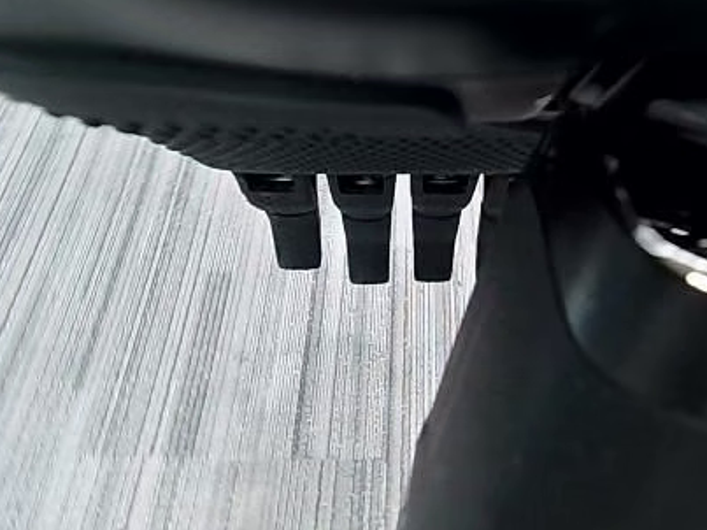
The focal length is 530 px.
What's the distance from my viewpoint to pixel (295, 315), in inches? 28.3
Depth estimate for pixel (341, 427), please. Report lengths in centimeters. 66.0
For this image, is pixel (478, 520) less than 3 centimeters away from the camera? Nope.
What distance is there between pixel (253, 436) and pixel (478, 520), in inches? 24.9
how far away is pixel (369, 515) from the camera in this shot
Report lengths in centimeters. 62.1
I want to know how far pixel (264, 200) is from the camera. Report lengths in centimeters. 13.8
